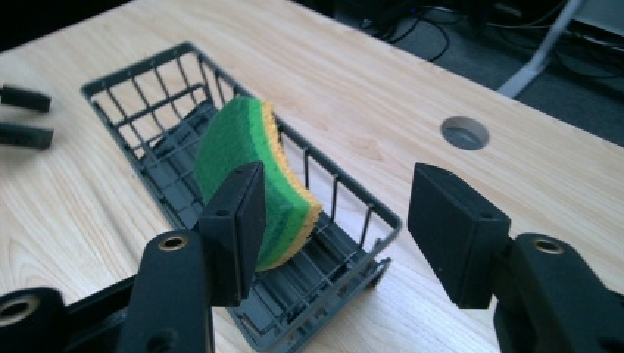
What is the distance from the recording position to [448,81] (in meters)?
0.386

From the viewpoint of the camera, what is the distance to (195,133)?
0.292m

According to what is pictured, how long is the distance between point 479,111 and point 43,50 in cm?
58.1

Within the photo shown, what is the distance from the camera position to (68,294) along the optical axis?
243 millimetres

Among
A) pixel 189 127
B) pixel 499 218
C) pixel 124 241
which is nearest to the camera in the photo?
pixel 499 218

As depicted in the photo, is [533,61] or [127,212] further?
[533,61]

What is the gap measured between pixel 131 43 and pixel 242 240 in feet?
1.613

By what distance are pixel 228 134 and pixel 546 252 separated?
16.9cm

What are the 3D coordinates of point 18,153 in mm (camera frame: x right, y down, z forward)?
(-308, -24, 334)

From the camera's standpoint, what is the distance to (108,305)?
2.54 inches

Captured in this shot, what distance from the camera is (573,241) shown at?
10.30 inches

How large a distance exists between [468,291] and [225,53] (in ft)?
1.417

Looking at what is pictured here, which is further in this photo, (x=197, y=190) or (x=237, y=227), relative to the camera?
(x=197, y=190)

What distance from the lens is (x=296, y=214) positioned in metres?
0.162

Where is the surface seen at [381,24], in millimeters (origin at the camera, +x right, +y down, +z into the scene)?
(342, -739, 1548)

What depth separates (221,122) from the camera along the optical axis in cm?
20.3

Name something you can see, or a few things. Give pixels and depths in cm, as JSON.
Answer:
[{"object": "sponge", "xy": [230, 144], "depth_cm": 19.4}]

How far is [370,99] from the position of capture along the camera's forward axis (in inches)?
14.57
